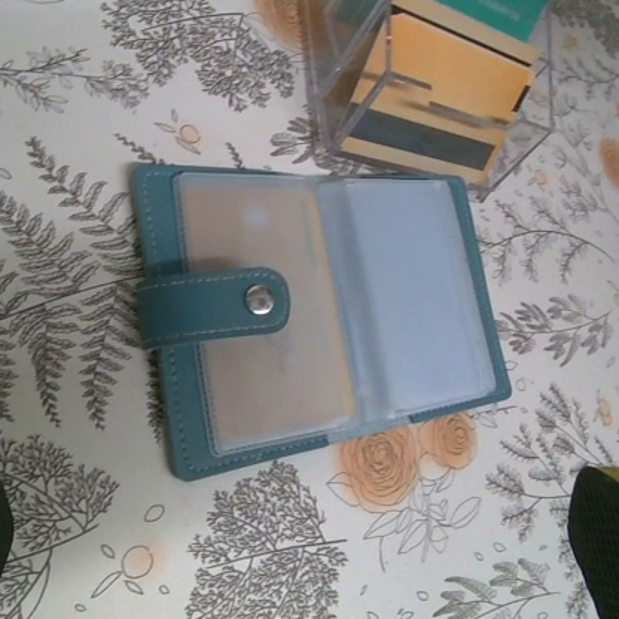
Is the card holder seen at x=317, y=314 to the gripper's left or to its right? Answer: right
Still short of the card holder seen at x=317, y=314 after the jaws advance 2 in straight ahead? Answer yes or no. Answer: yes
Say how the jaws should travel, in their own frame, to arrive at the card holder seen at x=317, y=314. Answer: 0.5 in to the right / 1.2 in down / 4.6 in forward
